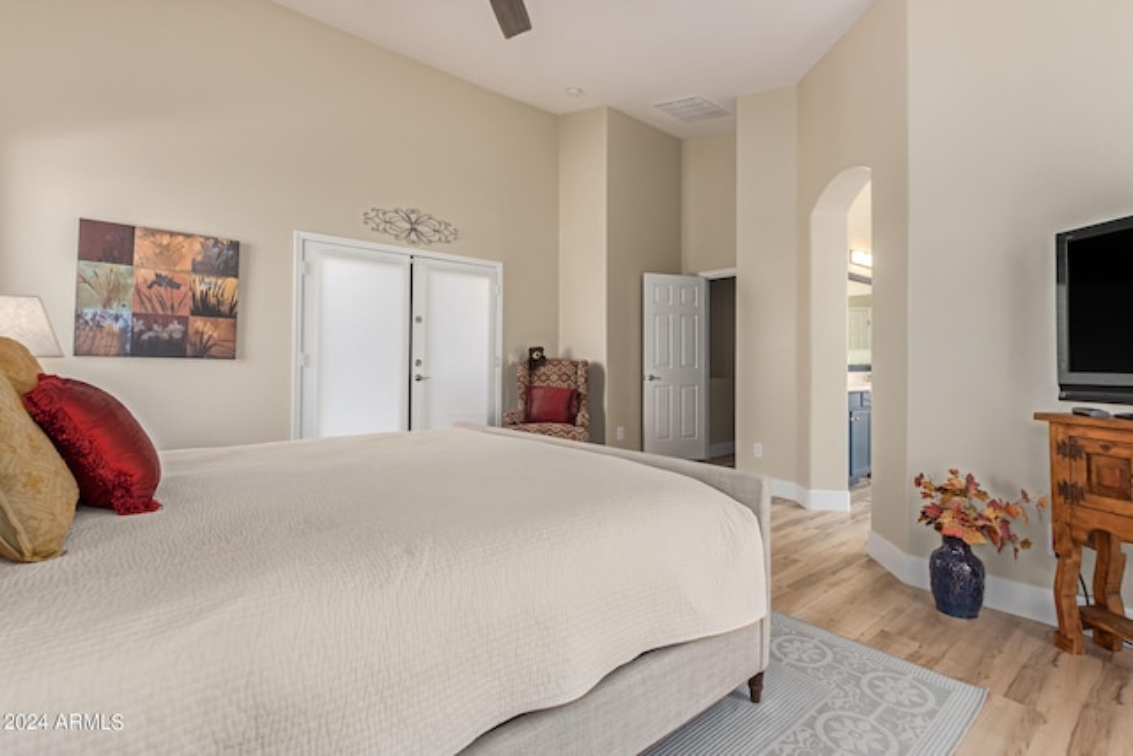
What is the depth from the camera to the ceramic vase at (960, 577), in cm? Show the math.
Opposite edges: (957, 537), (957, 618)
Real size across the view ≈ 35.6 cm
Apparent size = 618 - 537 = 81 px
Focal length ≈ 550 px
Depth = focal length * real size / apparent size = 550 * 35.6 / 81 = 241.7 cm
